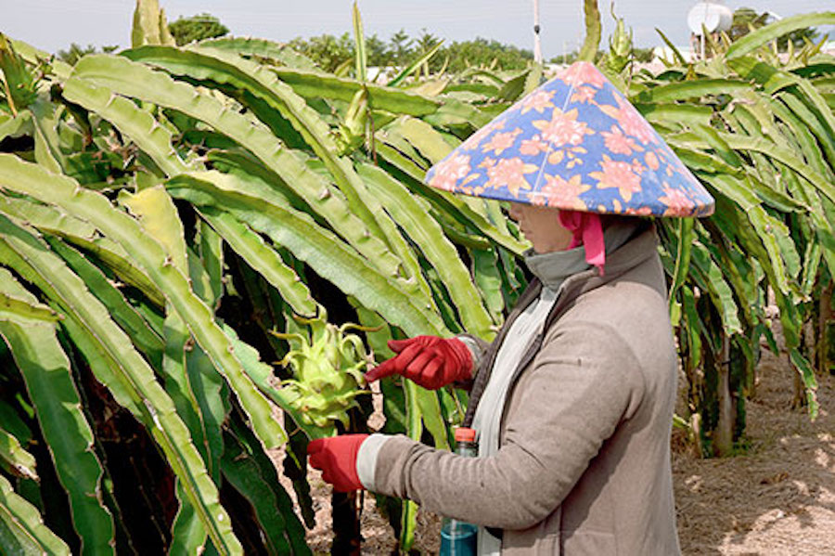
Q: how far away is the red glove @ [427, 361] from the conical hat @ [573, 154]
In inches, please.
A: 15.1
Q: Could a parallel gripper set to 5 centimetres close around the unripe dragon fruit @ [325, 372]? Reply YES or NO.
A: NO
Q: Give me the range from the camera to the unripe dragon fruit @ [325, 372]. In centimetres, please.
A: 196.7
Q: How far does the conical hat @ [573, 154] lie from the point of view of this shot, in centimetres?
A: 200.3
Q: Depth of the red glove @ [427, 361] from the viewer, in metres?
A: 2.155
